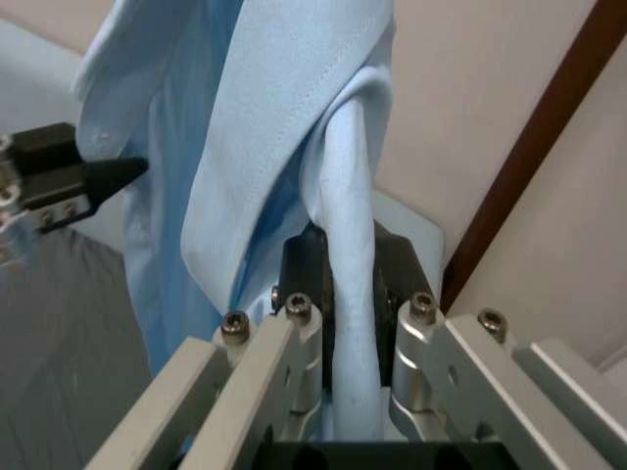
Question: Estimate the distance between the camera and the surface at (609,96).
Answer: around 56.0 centimeters

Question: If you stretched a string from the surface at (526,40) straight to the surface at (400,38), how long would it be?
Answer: around 21.5 centimeters

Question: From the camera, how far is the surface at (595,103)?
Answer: around 57.1 centimeters

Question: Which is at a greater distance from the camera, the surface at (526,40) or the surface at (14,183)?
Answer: the surface at (526,40)

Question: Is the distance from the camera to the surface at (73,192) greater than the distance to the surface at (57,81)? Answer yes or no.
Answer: no

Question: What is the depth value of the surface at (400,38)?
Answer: around 60.9 centimeters

